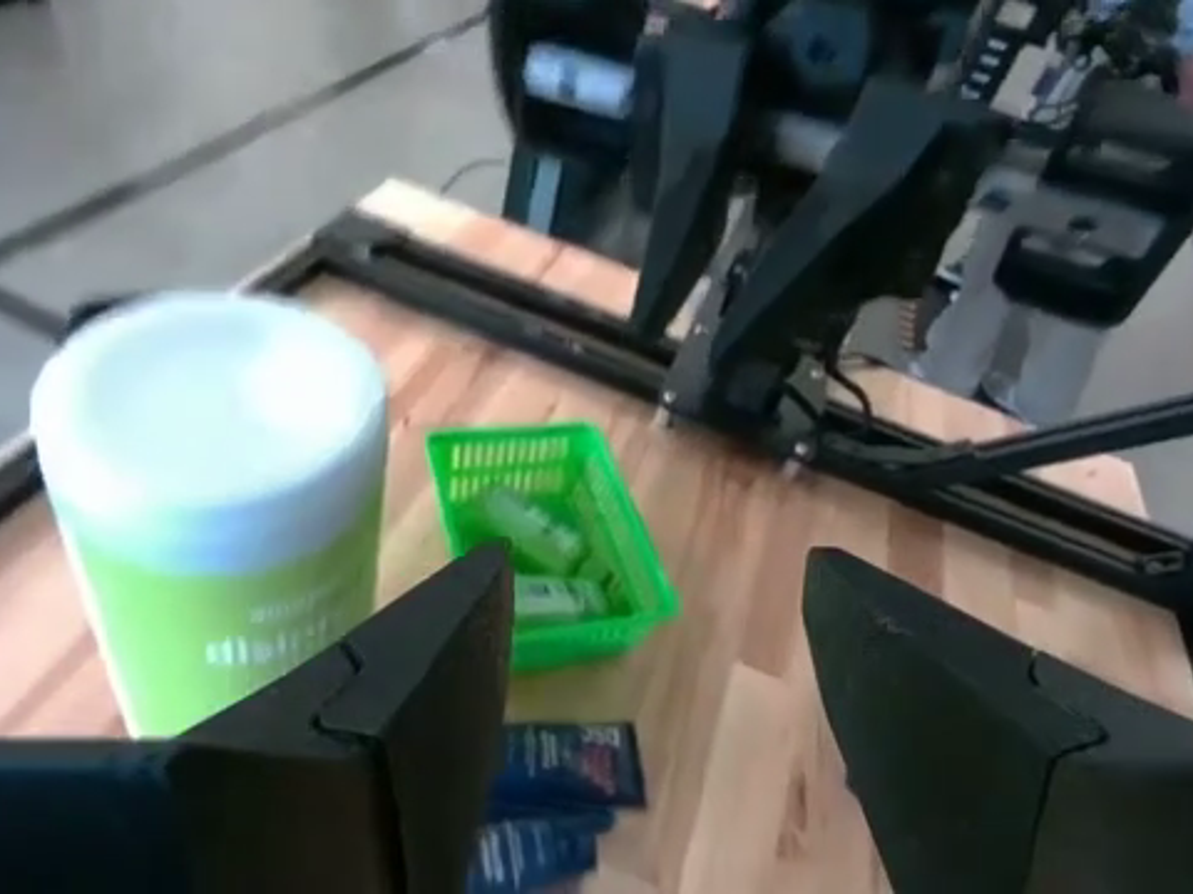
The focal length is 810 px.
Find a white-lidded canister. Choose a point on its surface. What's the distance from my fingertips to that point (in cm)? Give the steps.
Where the fingertips would meet: at (663, 595), depth ~ 11.0 cm
White-lidded canister: at (212, 425), depth ~ 24.4 cm
Forward = object depth - fingertip depth = 24.4 - 11.0 = 13.4 cm
Right of the fingertips ~ -12.5 cm
Down from the fingertips ~ -2.8 cm
Distance = sqrt(forward**2 + right**2 + down**2) = sqrt(13.4**2 + (-12.5)**2 + (-2.8)**2) = 18.5 cm
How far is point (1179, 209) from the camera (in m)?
0.180
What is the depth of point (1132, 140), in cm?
17.4
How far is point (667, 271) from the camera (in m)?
0.179
